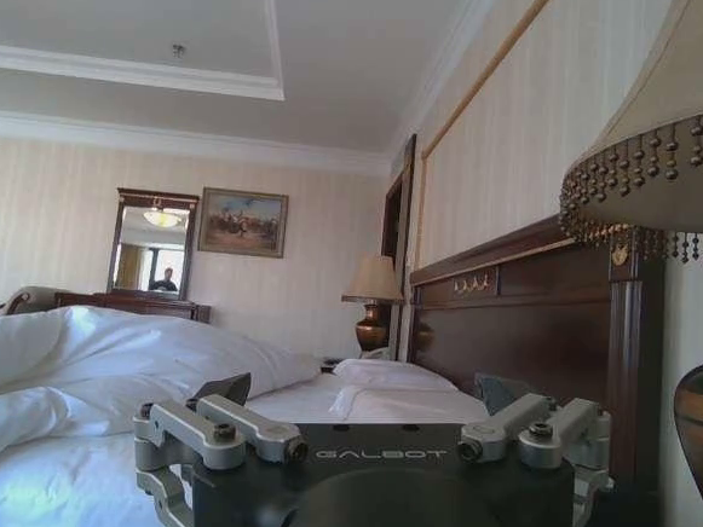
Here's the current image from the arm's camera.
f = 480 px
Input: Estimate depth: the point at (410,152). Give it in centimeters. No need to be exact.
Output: Around 350 centimeters.
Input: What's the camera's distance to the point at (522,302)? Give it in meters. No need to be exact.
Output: Around 1.38 meters.
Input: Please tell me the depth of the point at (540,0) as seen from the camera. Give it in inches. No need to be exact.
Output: Around 61 inches.
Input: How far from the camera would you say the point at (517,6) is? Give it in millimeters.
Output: Around 1775 millimeters.
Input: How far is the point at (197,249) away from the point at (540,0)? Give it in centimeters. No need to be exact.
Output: Around 357 centimeters.
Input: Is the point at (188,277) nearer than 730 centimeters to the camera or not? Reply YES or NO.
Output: YES.
